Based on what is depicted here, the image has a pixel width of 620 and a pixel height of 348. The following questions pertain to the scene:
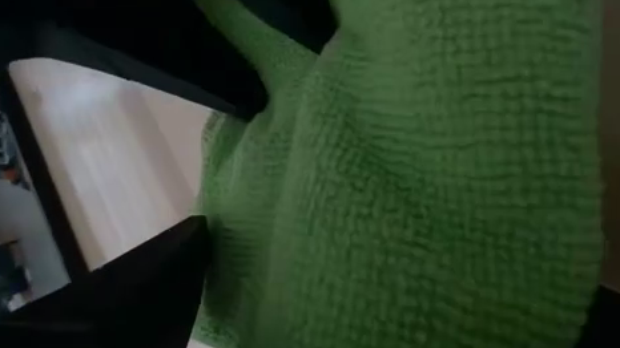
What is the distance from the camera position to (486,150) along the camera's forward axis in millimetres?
63

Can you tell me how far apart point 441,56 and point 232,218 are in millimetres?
60

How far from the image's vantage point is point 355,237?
0.07m

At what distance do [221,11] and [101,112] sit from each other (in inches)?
7.66

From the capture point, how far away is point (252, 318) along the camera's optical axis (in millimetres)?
88

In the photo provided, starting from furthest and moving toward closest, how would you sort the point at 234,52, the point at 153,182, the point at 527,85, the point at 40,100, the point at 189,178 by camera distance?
the point at 40,100, the point at 153,182, the point at 189,178, the point at 234,52, the point at 527,85

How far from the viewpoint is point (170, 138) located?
207 millimetres

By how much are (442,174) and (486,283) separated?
17 mm

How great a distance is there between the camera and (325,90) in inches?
3.18

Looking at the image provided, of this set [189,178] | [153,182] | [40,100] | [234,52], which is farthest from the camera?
[40,100]

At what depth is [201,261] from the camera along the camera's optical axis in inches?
3.92

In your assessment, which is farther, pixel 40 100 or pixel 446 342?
pixel 40 100

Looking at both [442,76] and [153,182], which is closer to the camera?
[442,76]

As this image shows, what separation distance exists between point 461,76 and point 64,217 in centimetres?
46.6

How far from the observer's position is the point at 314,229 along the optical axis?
2.92 inches

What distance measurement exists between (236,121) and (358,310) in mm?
69

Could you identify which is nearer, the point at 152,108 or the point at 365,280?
the point at 365,280

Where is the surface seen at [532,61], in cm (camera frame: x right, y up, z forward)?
(3.1, 1.6, 6.1)

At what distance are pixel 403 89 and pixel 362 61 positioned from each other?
0.036 feet

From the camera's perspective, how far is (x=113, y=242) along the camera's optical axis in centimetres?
32.5

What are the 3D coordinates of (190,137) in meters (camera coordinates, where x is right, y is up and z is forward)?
(-0.054, 0.017, 0.191)

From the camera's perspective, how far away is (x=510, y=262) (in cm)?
6.3

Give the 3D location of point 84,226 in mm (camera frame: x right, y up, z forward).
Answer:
(-208, -48, 386)
